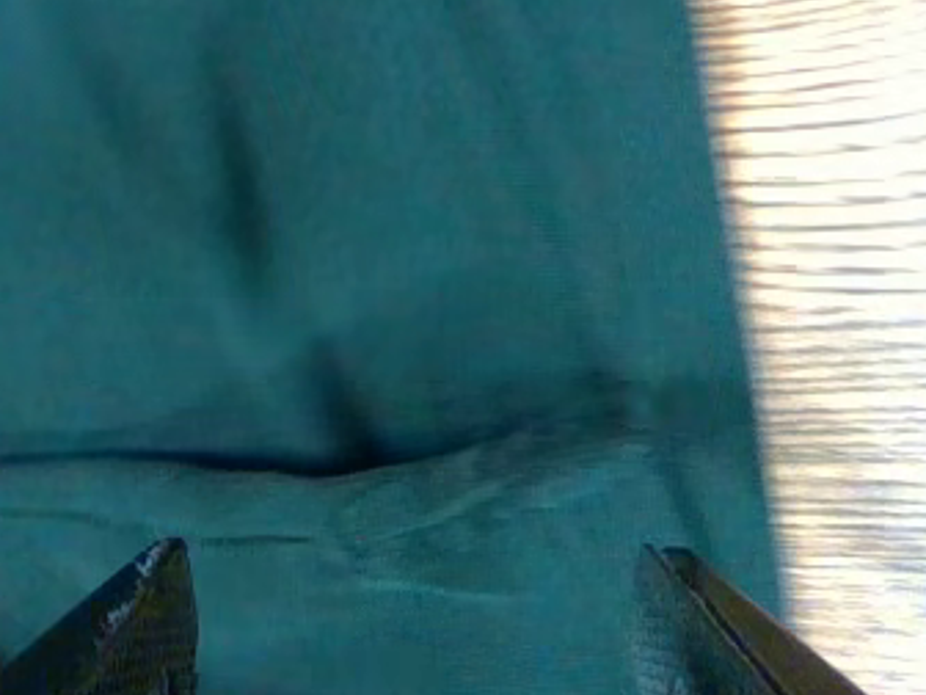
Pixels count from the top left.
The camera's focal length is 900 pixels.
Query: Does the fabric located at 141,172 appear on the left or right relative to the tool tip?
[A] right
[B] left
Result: [B] left
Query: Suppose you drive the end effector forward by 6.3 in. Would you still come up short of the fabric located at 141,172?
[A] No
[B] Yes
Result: [A] No
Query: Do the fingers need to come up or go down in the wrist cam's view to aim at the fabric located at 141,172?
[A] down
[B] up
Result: [B] up
